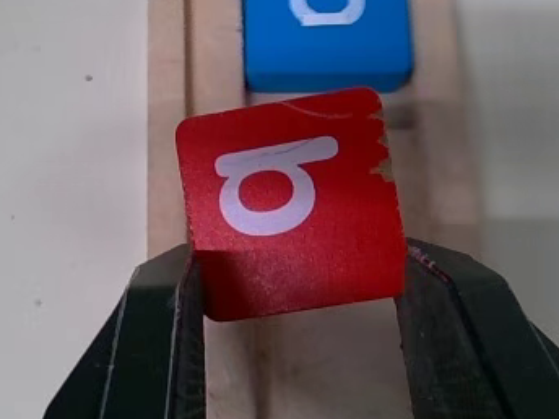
A grasp on the red block located at (290, 192) requires a jaw opening of about 1.2 inches.
The distance between the lens and the blue block located at (325, 46) is 4.9 inches.
